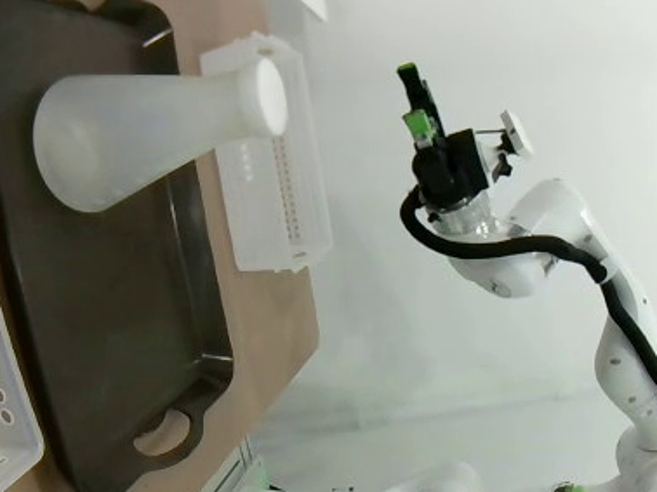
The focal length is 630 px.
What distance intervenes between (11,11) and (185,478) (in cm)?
43.2

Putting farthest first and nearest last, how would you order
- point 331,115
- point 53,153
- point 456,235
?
point 331,115 > point 456,235 > point 53,153

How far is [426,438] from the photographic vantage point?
175.5 centimetres

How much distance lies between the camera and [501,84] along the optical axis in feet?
5.101

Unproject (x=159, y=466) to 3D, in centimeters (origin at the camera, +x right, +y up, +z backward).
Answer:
(-13.8, -17.4, -47.1)

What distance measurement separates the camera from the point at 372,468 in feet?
5.903

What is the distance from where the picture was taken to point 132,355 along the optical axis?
20.03 inches

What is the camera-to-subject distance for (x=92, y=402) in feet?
1.450

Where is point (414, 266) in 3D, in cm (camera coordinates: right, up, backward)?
(23.2, -5.5, -169.2)

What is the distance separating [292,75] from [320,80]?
2.599ft

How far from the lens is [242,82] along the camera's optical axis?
1.298ft

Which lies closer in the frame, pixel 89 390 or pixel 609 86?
pixel 89 390

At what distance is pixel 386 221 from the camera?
1689 mm

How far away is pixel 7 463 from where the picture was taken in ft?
0.876

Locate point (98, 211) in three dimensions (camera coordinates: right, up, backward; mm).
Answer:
(-173, 29, -455)

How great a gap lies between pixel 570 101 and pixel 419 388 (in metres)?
0.892

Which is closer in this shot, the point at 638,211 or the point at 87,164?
the point at 87,164

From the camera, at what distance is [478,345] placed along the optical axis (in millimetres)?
1688

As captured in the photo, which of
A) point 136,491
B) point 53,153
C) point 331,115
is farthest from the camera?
point 331,115

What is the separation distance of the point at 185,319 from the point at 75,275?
0.567 feet

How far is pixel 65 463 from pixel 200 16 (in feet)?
1.897

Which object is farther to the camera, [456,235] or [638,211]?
[638,211]

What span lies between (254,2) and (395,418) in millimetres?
1237
